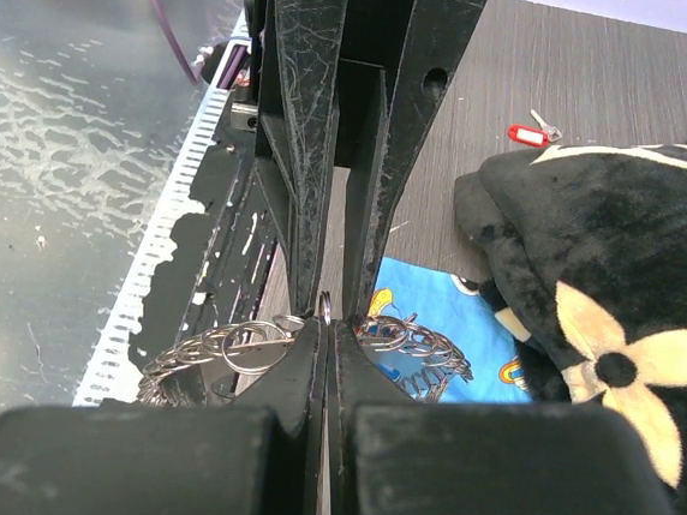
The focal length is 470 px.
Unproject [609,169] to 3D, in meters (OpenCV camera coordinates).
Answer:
(0.199, -0.066, 0.357)

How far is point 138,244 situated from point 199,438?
1.547 ft

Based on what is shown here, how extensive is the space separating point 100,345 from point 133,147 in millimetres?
223

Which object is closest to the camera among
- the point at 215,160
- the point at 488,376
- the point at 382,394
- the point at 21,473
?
the point at 21,473

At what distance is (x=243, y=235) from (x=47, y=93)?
29.7 centimetres

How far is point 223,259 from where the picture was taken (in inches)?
18.30

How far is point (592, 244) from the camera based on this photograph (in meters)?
0.347

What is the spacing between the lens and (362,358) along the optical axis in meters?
0.107

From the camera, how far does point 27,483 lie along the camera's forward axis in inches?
1.20

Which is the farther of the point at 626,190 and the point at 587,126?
the point at 587,126

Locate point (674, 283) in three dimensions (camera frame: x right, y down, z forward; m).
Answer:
(0.212, 0.017, 0.303)

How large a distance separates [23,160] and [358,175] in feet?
1.562

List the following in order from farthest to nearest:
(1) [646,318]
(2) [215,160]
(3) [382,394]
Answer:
(2) [215,160], (1) [646,318], (3) [382,394]

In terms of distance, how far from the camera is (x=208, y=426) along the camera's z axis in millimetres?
33

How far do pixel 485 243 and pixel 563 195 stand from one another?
0.084 m

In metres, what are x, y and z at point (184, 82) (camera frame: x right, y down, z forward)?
(-0.189, -0.208, 0.560)

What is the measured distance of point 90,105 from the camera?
534 millimetres

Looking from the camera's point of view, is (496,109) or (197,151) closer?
(197,151)

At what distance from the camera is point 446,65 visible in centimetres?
14.4

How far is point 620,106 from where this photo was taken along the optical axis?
0.616m

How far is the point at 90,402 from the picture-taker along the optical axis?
1.288ft

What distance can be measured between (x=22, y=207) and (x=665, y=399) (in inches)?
22.57

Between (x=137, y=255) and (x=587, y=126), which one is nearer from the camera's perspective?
(x=137, y=255)
